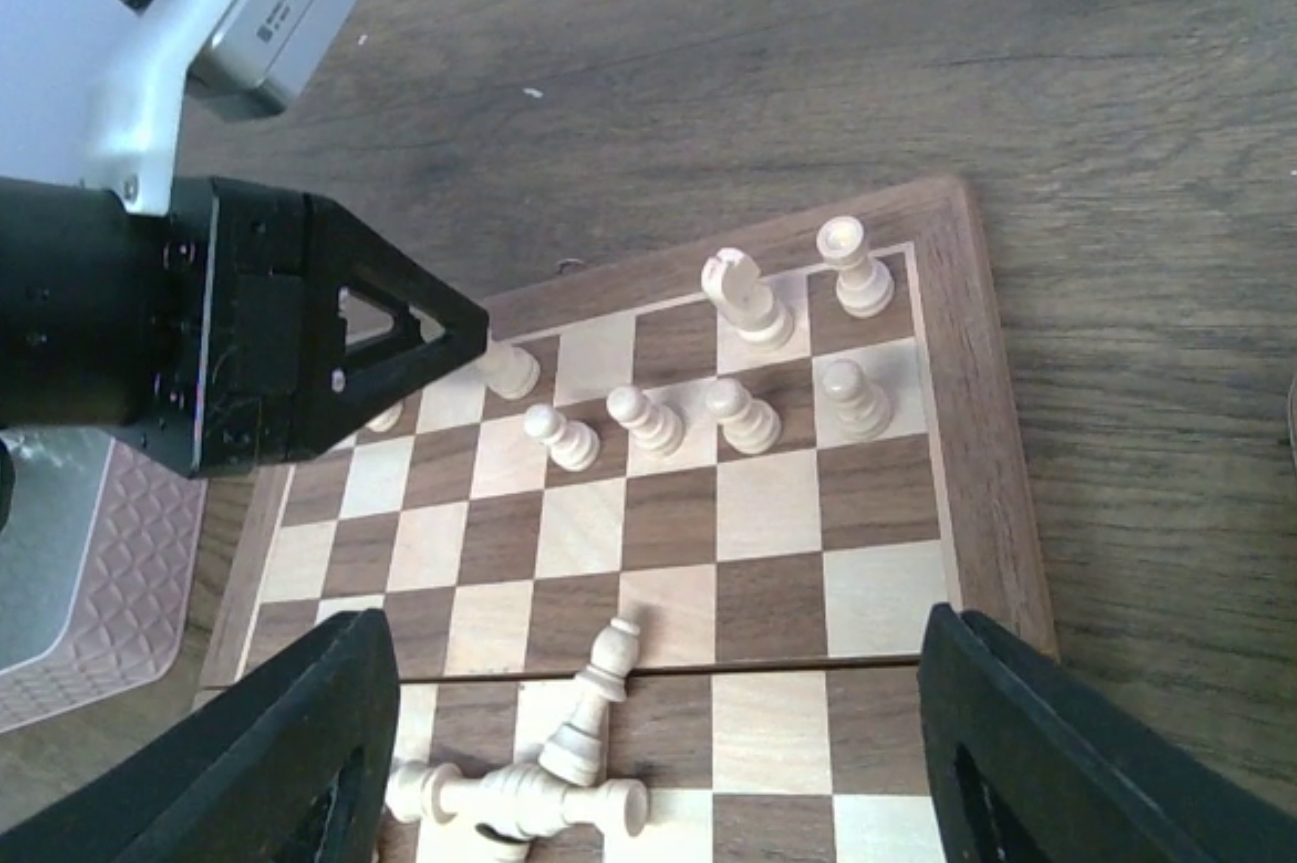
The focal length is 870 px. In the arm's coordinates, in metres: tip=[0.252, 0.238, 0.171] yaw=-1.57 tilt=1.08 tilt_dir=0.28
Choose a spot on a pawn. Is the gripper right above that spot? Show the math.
Pawn: pixel (751, 425)
Going straight down, the gripper lands at: (929, 787)
Offset right in the picture ≈ -0.032 m
Offset up in the picture ≈ 0.093 m
Picture right, in the arm's axes = (cos(yaw), sin(yaw)) = (cos(-1.57), sin(-1.57)) = (0.001, -1.000)
Picture up, in the arm's axes = (-sin(yaw), cos(yaw)) = (1.000, 0.001)
Move = offset right × picture right + offset up × picture up = -0.032 × (0.001, -1.000) + 0.093 × (1.000, 0.001) = (0.093, 0.032) m
Target = tip + move = (0.252, 0.238) + (0.093, 0.032) = (0.345, 0.270) m
Distance to move = √(0.093² + 0.032²) = 0.098 m
Lined up (within 0.02 m)? 0.098 ≥ 0.02, so no
